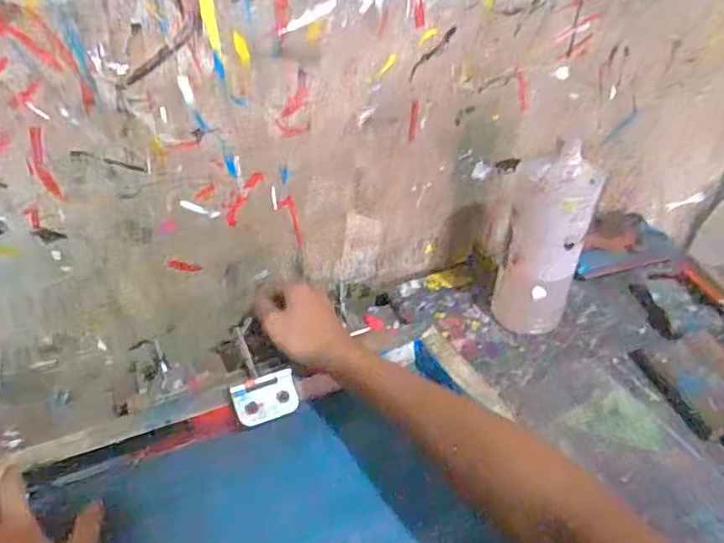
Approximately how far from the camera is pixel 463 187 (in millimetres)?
718

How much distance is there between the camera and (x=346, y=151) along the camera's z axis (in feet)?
2.070

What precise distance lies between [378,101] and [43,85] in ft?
1.020

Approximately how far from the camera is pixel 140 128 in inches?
20.86

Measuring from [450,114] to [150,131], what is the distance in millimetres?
319

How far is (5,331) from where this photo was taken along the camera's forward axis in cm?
60.0

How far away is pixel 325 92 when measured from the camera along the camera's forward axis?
22.88 inches

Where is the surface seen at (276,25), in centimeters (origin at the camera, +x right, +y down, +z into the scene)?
(-7.7, -22.2, 52.4)

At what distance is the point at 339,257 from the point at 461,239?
0.537 feet

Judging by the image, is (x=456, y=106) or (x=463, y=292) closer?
(x=456, y=106)

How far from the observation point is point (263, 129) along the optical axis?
57.7 centimetres

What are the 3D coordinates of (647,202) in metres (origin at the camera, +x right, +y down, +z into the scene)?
(0.438, -0.107, 0.895)

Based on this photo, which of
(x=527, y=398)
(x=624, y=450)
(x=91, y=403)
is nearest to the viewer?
(x=624, y=450)

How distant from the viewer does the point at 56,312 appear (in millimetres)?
613

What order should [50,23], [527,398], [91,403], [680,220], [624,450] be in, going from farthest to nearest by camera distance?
[680,220], [91,403], [527,398], [624,450], [50,23]

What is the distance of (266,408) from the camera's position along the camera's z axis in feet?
1.821

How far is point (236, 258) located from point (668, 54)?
0.615 meters

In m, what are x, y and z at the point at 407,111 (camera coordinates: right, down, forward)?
(0.049, -0.173, 0.630)

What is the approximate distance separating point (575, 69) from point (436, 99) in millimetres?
180

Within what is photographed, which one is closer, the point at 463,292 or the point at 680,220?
the point at 463,292

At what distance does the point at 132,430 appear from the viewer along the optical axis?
0.536 metres

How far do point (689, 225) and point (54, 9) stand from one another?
2.891ft

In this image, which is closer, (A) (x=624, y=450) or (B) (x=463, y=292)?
(A) (x=624, y=450)
